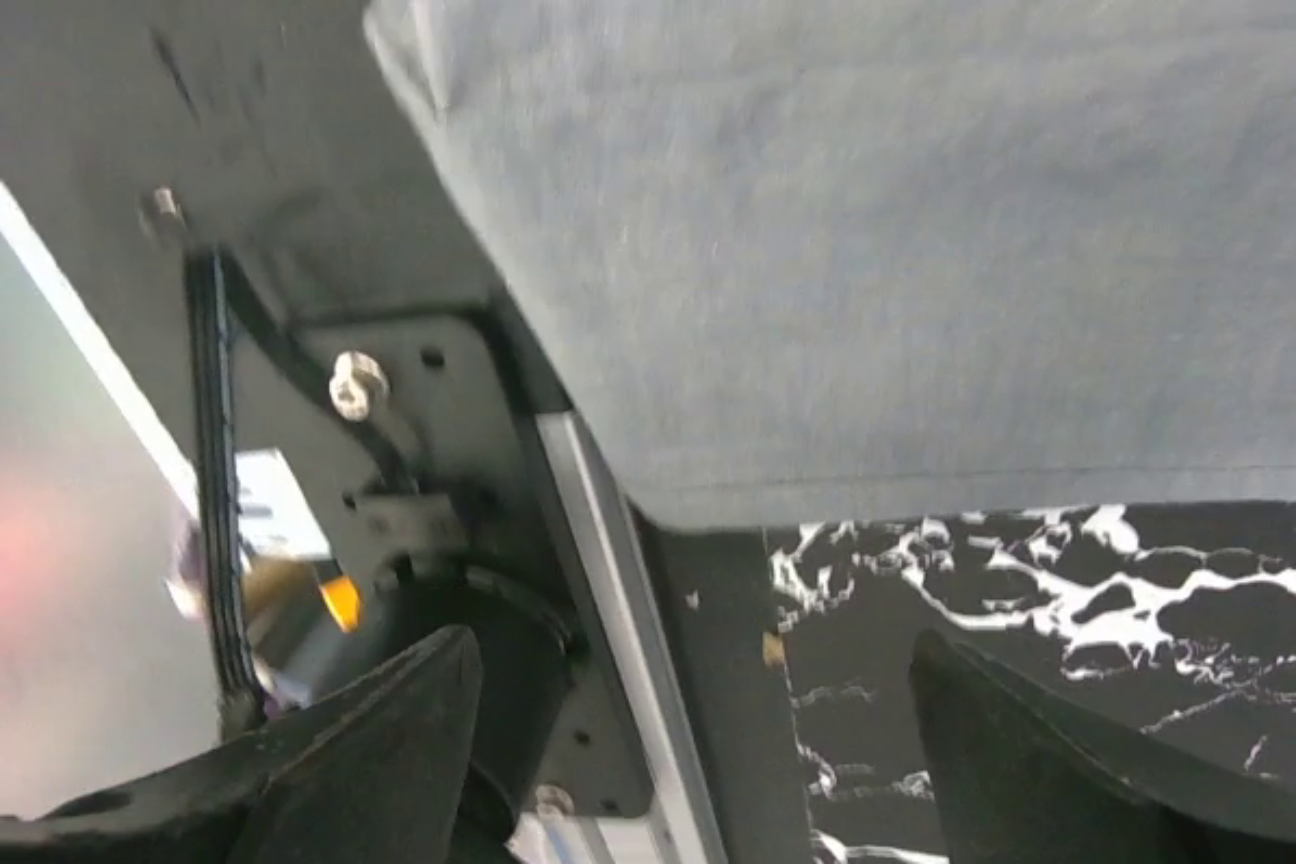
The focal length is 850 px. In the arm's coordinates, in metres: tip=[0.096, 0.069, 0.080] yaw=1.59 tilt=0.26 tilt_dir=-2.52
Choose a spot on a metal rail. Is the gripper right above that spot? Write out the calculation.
Metal rail: at (653, 717)
Spot straight below the gripper: (739, 426)
Offset right in the picture ≈ -0.028 m
Offset up in the picture ≈ -0.119 m
Picture right, in the arm's axes = (cos(yaw), sin(yaw)) = (cos(1.59), sin(1.59)) = (-0.019, 1.000)
Picture up, in the arm's axes = (-sin(yaw), cos(yaw)) = (-1.000, -0.019)
Move = offset right × picture right + offset up × picture up = -0.028 × (-0.019, 1.000) + (-0.119) × (-1.000, -0.019) = (0.120, -0.026) m
New position = tip + move = (0.096, 0.069) + (0.120, -0.026) = (0.216, 0.043) m
Distance to move = √(0.120² + (-0.026)²) = 0.123 m
Lined up (within 0.02 m)? 0.123 ≥ 0.02, so no
